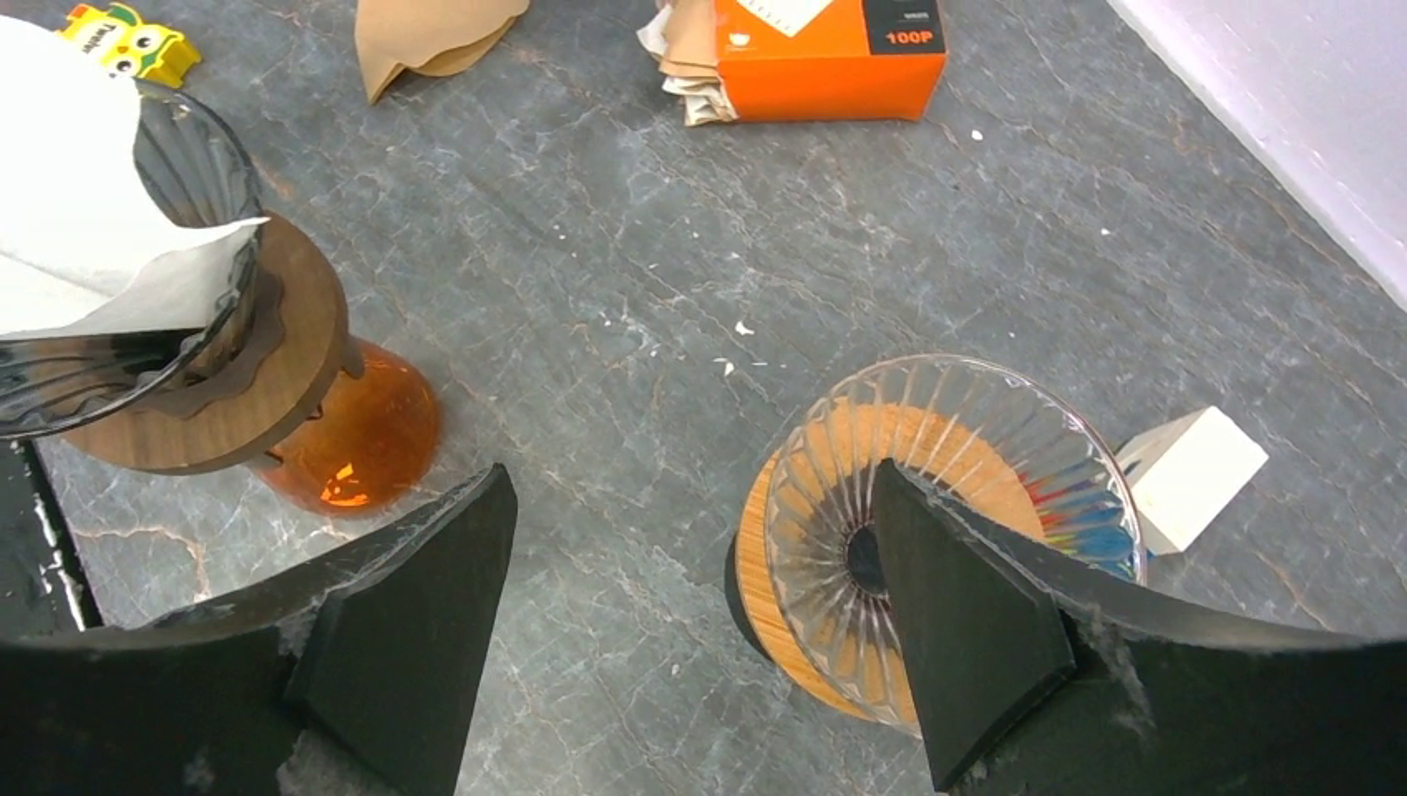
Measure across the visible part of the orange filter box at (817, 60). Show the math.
Real span ≈ 12.8 cm
Edge pixels: (719, 60), (944, 60)
Span in pixels = 944 - 719 = 225 px
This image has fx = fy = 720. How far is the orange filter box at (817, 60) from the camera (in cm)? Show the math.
Distance from the camera = focal length × real span / span in pixels = 720 × 12.8 / 225 = 41.0 cm
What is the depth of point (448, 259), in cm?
40.9
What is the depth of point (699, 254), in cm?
41.7
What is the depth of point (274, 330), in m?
0.242
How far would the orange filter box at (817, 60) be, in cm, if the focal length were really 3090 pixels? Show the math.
Distance from the camera = focal length × real span / span in pixels = 3090 × 12.8 / 225 = 175.8 cm
